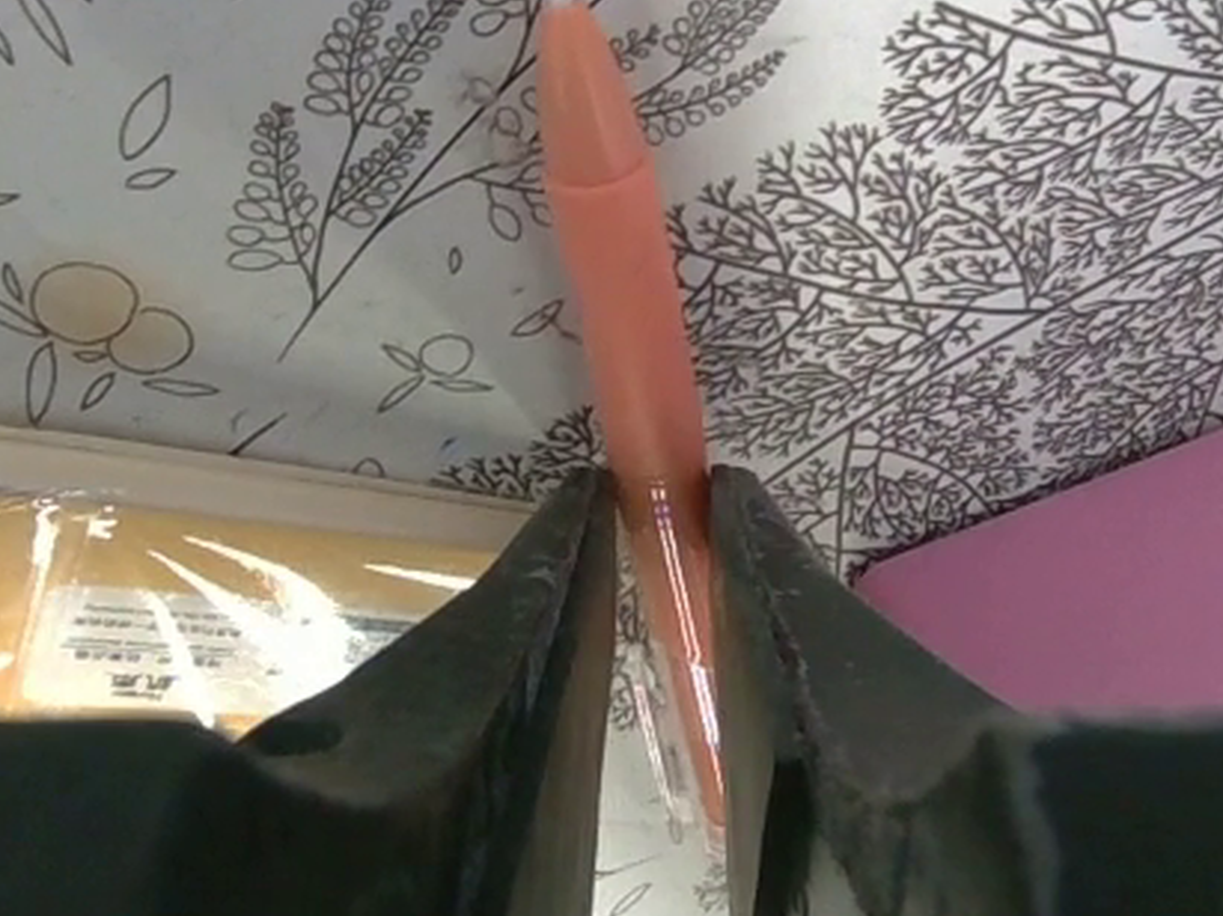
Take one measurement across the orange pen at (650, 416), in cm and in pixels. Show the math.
True size ≈ 1.1 cm
Edges: (602, 427), (701, 406)
Apparent size = √((701 - 602)² + (427 - 406)²) = 101 px
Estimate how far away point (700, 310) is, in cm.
14.4
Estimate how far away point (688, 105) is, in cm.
12.8
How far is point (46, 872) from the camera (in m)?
0.031
